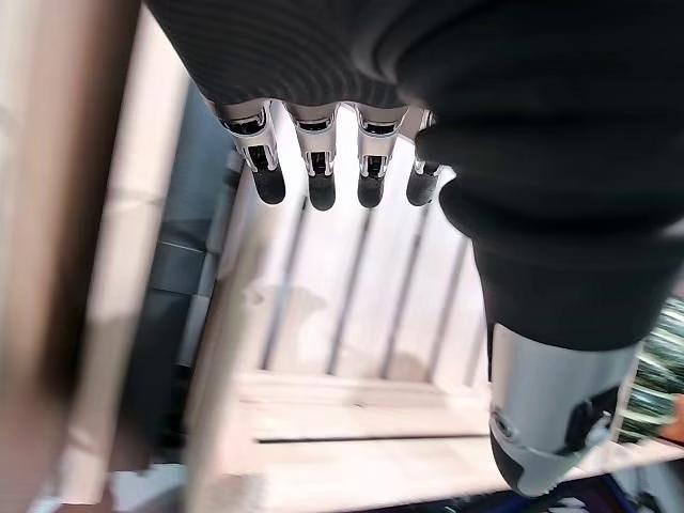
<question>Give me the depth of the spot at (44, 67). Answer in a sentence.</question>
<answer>The spot at (44, 67) has a depth from the camera of 0.140 m.</answer>
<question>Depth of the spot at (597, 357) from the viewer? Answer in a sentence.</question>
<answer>Measured from the camera, the spot at (597, 357) is 0.070 m away.</answer>
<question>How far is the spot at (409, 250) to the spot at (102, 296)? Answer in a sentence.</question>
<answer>The distance of the spot at (409, 250) from the spot at (102, 296) is about 0.310 m.</answer>
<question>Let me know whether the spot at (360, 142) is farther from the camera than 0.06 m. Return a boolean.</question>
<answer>True</answer>
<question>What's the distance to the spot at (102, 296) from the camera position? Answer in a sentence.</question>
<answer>The estimated depth of the spot at (102, 296) from the camera is 0.195 m.</answer>
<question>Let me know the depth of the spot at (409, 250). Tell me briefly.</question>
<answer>The spot at (409, 250) sits 0.413 m from the camera.</answer>
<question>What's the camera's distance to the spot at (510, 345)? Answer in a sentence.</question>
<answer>The spot at (510, 345) lies at roughly 0.079 m from the camera.</answer>
